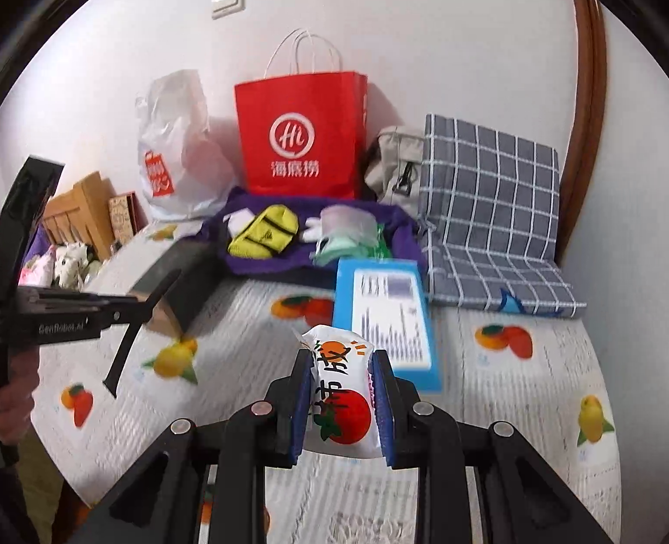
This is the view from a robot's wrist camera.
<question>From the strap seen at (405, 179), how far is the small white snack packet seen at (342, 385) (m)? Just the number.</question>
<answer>0.413</answer>
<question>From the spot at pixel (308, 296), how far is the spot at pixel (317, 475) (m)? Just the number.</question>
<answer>0.213</answer>
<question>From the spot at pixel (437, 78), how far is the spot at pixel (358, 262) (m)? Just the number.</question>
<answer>0.436</answer>
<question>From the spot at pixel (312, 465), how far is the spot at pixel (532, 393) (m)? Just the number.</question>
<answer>0.236</answer>
